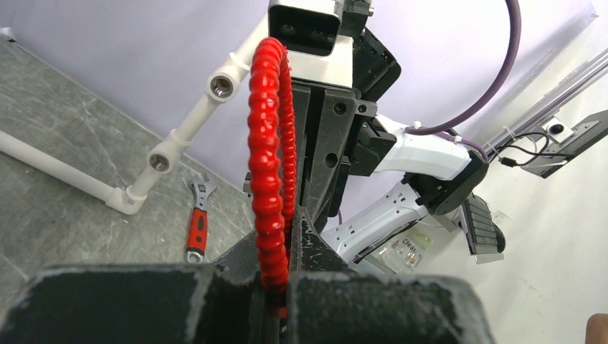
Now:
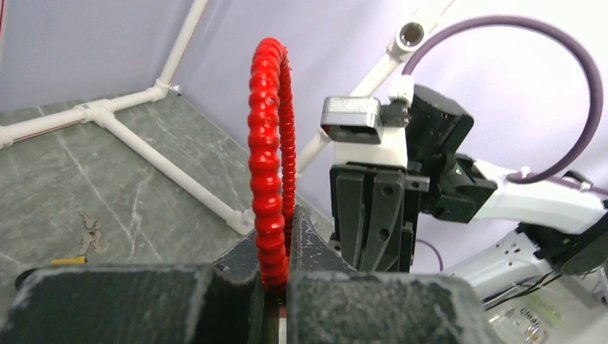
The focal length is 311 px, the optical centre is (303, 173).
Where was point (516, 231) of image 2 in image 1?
[402, 182]
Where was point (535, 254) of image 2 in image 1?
[416, 201]
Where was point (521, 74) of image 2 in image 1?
[403, 30]
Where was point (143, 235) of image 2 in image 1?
out of view
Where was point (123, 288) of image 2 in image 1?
on the gripper
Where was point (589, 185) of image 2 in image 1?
[460, 138]
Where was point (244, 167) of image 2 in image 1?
[121, 133]
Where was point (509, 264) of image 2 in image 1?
[397, 212]
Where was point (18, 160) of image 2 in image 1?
out of view
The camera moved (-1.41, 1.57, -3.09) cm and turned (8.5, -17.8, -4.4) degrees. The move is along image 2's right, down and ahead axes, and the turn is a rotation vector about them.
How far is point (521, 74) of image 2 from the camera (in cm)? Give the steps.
In image 1: (403, 30)
Lens distortion: small
Corrected for the turn = (403, 30) rotated by (-8.5, 17.8, 4.4) degrees = (526, 77)
Disparity in x = 526 − 521 = 5 px, too small to triangulate
Depth ≈ 64.6 cm
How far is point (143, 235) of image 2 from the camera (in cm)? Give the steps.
In image 1: out of view, so can't triangulate
Depth ≈ 48.8 cm
